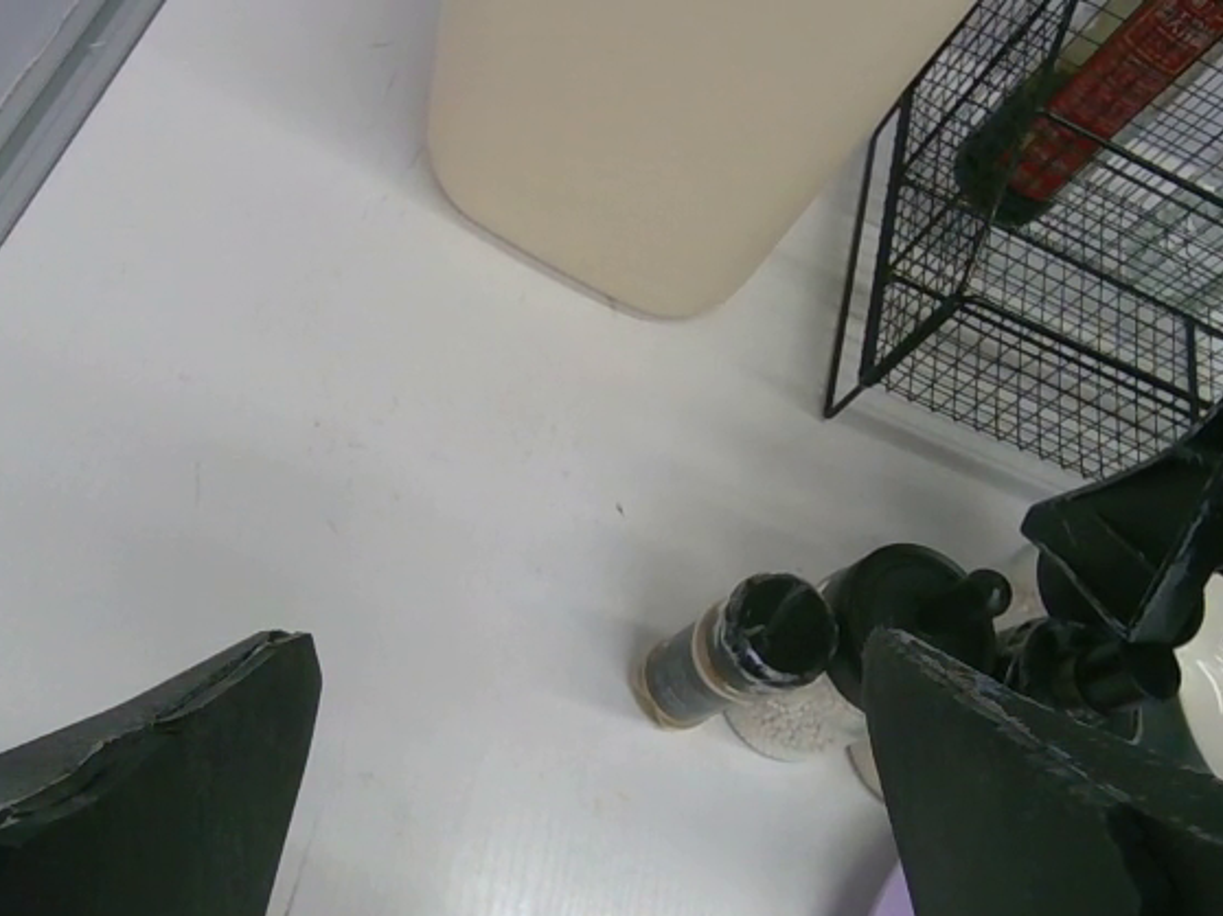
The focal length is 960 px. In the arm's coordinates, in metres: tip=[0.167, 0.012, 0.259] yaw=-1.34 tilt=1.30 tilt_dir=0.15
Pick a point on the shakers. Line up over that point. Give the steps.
Shakers: at (739, 649)
Spot straight below the gripper: (410, 821)
Gap right in the picture ≈ 0.094 m
Gap up in the picture ≈ 0.049 m
Picture right, in the arm's axes = (cos(yaw), sin(yaw)) = (cos(-1.34), sin(-1.34)) = (0.229, -0.973)
Picture up, in the arm's axes = (-sin(yaw), cos(yaw)) = (0.973, 0.229)
Move = gap right * picture right + gap up * picture up = 0.094 * (0.229, -0.973) + 0.049 * (0.973, 0.229) = (0.069, -0.080) m
New position = tip + move = (0.167, 0.012) + (0.069, -0.080) = (0.236, -0.068) m
Distance to move = sqrt(0.069^2 + (-0.080)^2) = 0.106 m
Lined up already (within 0.02 m)? 0.106 >= 0.02, so no
